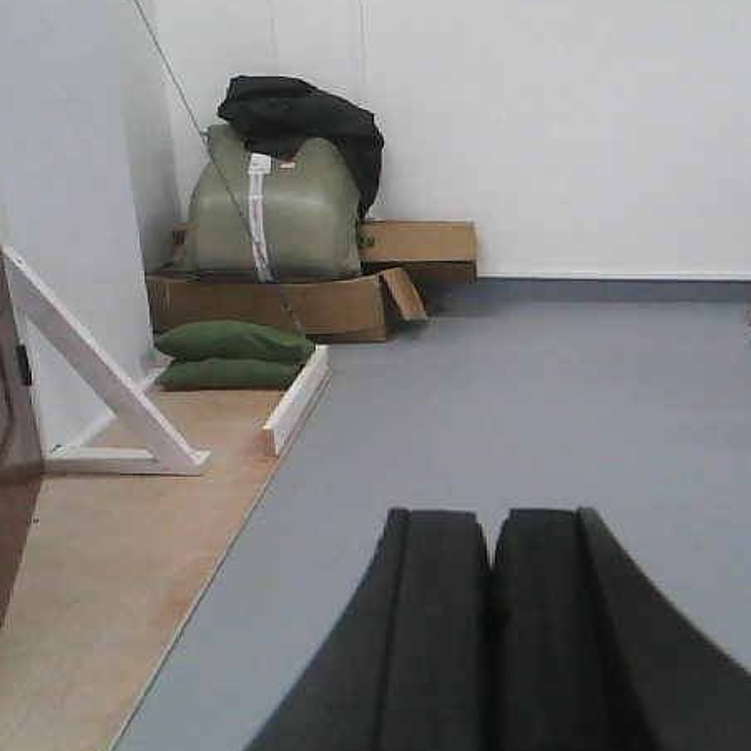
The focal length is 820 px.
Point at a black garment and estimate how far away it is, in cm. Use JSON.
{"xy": [276, 112], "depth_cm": 296.8}
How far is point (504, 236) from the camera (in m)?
3.413
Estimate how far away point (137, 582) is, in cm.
161.8
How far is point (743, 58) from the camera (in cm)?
314.6
